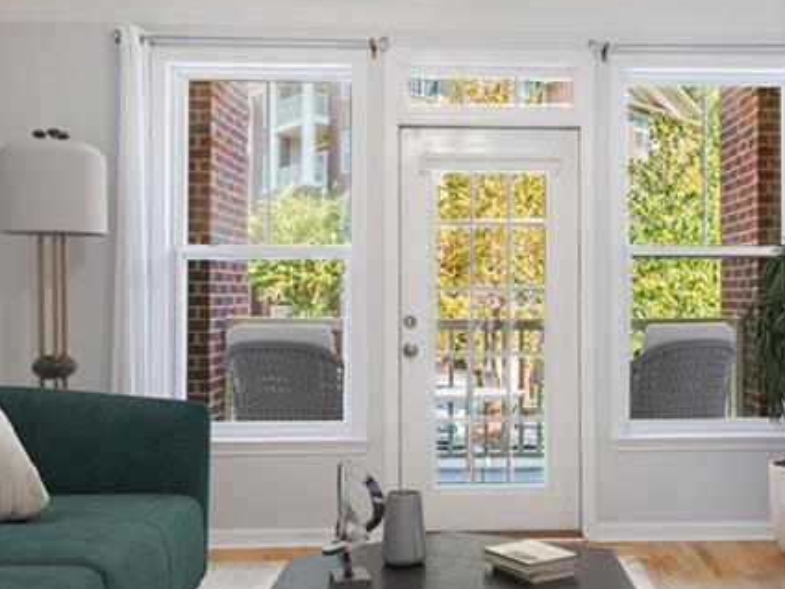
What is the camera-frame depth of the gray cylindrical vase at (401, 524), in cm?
284.0
